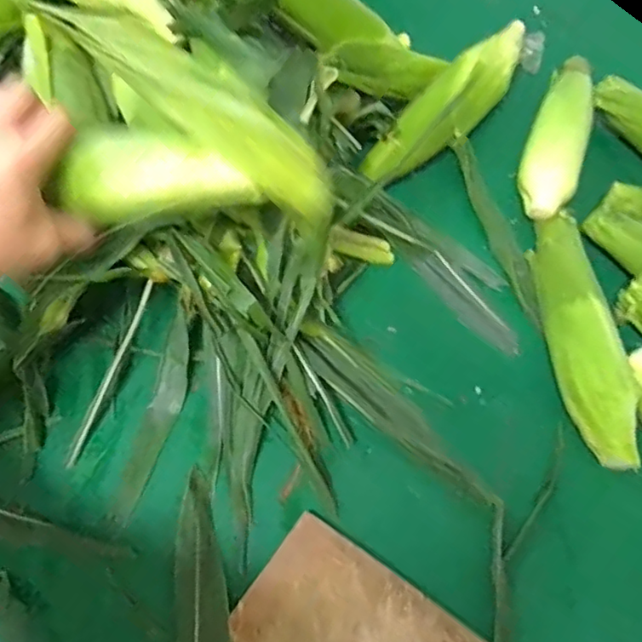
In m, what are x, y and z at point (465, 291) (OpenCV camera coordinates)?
(0.139, -0.028, 0.572)

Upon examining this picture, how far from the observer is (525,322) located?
1.842 feet

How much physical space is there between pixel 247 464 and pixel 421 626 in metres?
0.182

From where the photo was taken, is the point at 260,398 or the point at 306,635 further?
the point at 260,398

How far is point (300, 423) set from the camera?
0.506 meters

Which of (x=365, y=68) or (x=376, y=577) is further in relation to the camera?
(x=365, y=68)

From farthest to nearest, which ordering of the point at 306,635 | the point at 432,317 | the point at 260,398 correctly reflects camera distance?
the point at 432,317
the point at 260,398
the point at 306,635

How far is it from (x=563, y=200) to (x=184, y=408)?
0.408 meters

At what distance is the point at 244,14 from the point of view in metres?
0.462

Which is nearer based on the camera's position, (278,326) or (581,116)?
(278,326)

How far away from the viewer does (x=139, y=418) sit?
516mm

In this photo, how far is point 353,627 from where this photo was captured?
43.9 cm

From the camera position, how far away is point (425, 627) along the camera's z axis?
44.3 cm

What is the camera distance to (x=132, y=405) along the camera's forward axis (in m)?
0.520

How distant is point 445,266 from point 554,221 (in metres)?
0.116

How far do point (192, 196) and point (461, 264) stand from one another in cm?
29.3

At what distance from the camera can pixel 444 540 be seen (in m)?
0.475

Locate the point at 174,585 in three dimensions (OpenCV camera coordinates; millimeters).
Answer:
(-112, 203, 456)

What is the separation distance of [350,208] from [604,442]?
0.937 feet

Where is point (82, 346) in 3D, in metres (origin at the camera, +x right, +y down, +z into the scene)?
(-0.216, 0.023, 0.539)

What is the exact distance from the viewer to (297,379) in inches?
20.11

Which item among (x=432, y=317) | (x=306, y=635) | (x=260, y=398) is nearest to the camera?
(x=306, y=635)

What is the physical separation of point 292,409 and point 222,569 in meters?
0.136
